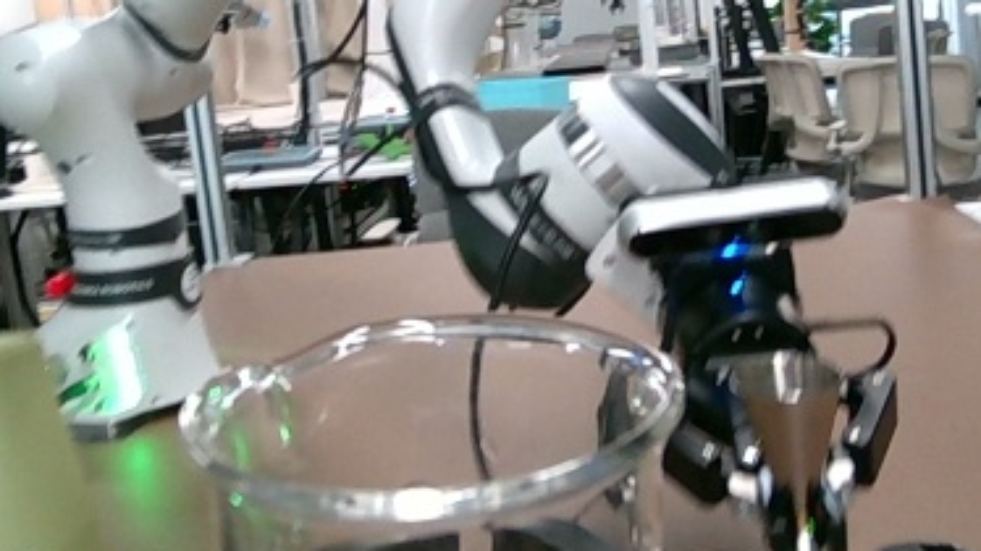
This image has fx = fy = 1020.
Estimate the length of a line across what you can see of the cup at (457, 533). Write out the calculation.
Actual size ≈ 4.7 cm
Endpoints: (221, 533), (659, 533)
Size in the image = 659 - 221 = 438 px
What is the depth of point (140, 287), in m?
0.988
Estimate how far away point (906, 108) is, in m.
1.607
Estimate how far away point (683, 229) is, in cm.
52.7
